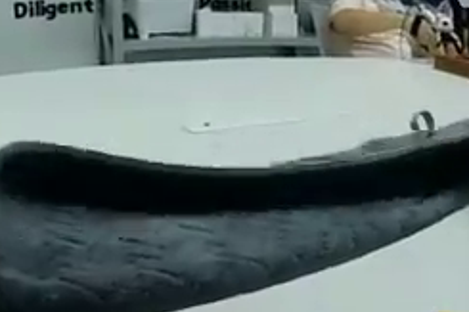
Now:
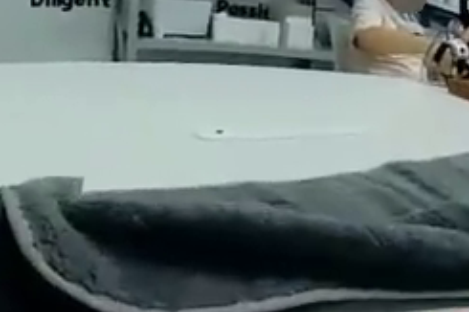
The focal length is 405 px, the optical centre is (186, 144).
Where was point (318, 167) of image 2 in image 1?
[305, 151]
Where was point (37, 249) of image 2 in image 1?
moved
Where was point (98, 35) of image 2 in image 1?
[84, 40]
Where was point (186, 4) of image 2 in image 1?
[168, 3]
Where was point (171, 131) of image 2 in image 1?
[160, 128]
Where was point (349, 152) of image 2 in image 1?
[335, 134]
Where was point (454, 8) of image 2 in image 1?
out of view
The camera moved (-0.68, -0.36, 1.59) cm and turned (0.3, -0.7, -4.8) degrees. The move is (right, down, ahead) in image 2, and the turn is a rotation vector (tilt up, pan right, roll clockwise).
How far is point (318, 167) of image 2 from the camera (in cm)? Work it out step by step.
In image 1: (305, 151)
Lens distortion: too large to triangulate
Estimated depth ≈ 44.1 cm
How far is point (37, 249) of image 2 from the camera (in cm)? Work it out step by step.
In image 1: it moved, so can't triangulate
Estimated depth ≈ 15.7 cm
